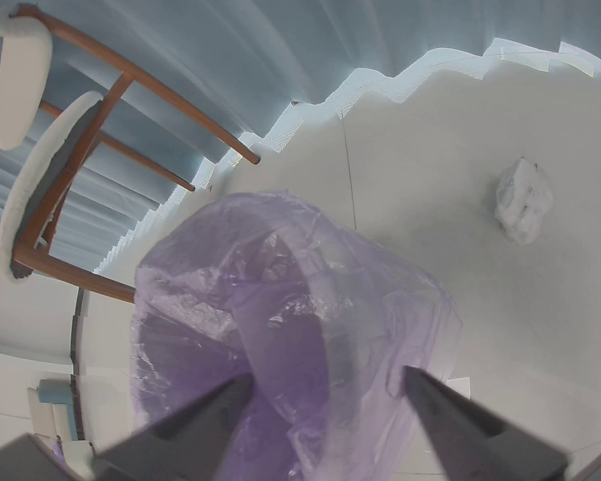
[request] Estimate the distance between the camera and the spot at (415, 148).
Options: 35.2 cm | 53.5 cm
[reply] 35.2 cm
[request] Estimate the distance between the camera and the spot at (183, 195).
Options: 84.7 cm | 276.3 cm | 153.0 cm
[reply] 84.7 cm
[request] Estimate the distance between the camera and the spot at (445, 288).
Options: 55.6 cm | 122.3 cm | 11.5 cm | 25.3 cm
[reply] 25.3 cm
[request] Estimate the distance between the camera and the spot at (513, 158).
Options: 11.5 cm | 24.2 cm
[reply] 24.2 cm
